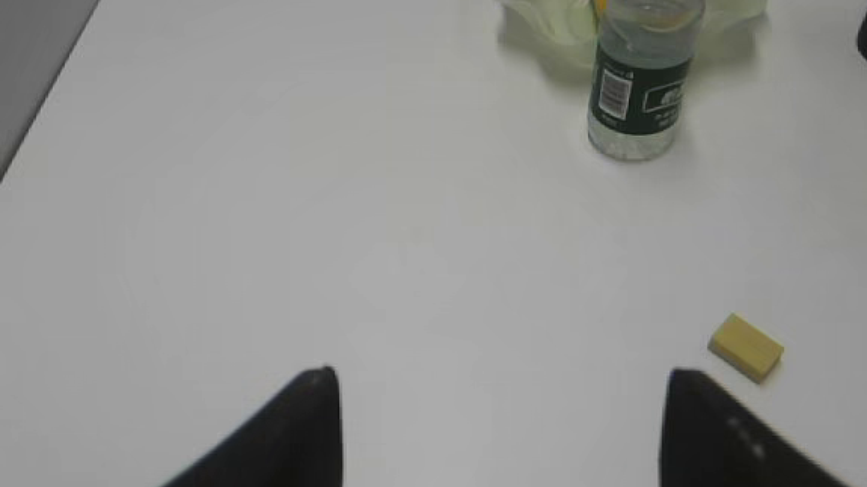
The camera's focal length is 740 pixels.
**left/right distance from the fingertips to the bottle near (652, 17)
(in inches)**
3.5 right

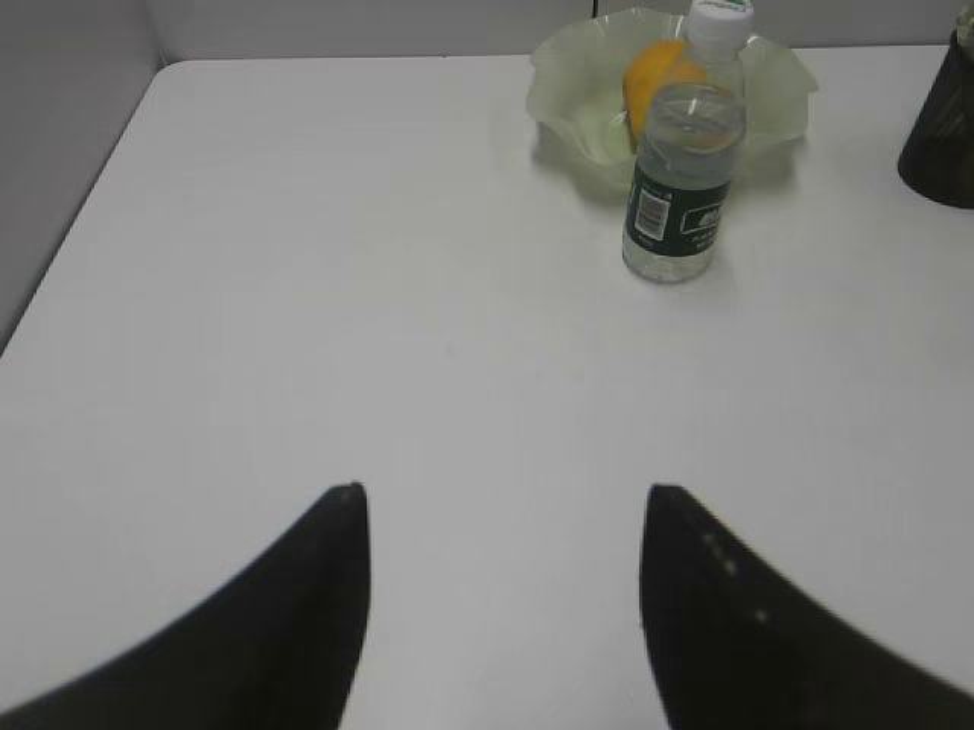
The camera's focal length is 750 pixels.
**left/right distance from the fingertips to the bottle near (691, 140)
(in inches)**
4.2 right

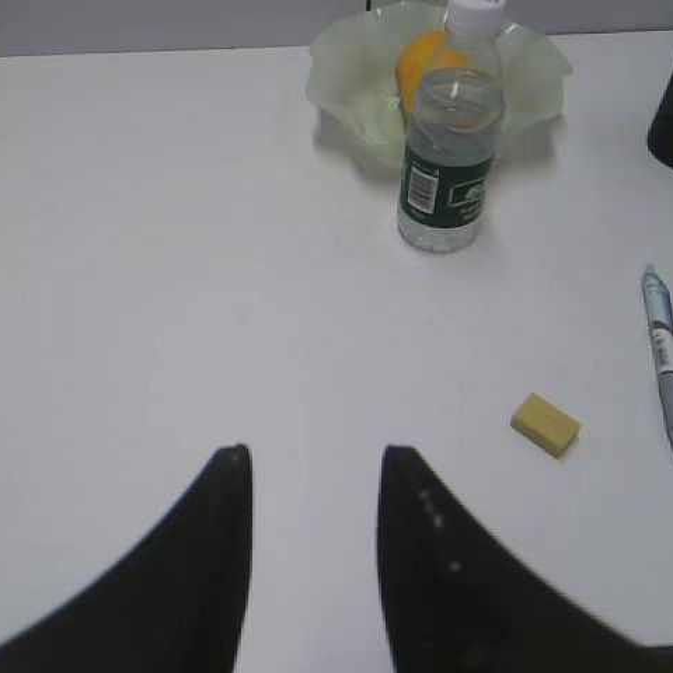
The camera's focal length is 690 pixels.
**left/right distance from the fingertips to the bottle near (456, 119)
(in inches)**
3.5 right

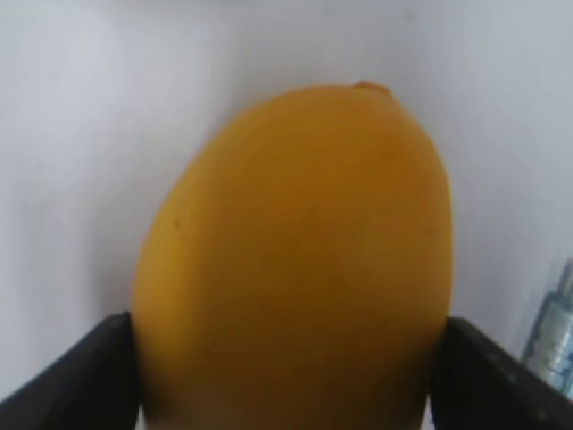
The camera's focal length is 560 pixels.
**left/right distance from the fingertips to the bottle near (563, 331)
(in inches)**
2.9 right

